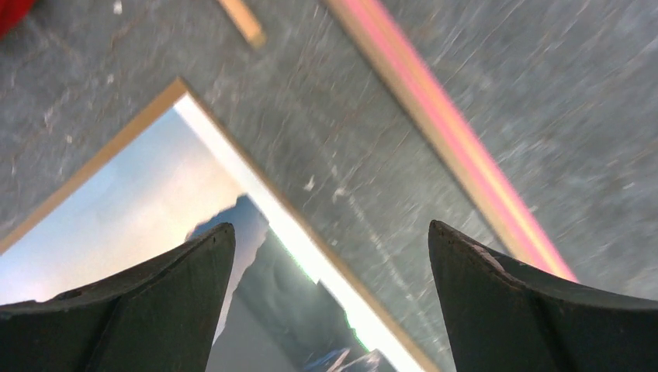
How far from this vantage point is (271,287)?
0.279 m

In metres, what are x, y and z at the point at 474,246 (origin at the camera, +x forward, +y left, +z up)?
(0.109, -0.046, -0.019)

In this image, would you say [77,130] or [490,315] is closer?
[490,315]

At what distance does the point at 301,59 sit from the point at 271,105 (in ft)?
0.140

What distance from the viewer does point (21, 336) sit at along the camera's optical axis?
0.159 ft

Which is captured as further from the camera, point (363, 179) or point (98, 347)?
point (363, 179)

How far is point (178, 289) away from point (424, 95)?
229mm

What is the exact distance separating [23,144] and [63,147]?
3.2cm

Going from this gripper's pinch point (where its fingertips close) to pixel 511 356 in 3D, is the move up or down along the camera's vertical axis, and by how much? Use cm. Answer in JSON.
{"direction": "down", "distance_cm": 2.2}

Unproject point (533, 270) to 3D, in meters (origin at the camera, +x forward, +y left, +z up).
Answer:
(0.091, -0.054, -0.023)

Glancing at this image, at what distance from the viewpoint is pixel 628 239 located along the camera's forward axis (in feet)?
0.906

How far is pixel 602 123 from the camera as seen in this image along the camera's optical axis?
26.7cm

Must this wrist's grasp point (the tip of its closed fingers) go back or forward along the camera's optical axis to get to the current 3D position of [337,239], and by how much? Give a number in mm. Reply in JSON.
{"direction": "forward", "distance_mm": 127}

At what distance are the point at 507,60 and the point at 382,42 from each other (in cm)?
9.9

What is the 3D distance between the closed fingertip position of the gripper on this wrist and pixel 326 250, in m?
0.132

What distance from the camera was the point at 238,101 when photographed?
0.265m

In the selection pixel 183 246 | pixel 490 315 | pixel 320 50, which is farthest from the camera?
pixel 320 50

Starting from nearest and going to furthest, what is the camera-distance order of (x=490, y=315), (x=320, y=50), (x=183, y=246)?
(x=490, y=315), (x=183, y=246), (x=320, y=50)

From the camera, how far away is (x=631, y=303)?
0.062m

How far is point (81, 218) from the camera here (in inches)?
10.70

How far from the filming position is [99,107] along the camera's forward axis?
0.871 feet

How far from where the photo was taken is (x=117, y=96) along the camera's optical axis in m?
0.265

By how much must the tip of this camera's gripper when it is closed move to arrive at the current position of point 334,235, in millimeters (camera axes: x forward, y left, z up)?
(127, -2, -22)

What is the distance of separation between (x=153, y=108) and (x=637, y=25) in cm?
38.4

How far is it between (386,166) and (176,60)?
0.610 ft

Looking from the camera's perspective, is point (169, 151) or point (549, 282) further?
point (169, 151)

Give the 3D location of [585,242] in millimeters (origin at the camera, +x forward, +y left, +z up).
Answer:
(276, -209, -46)
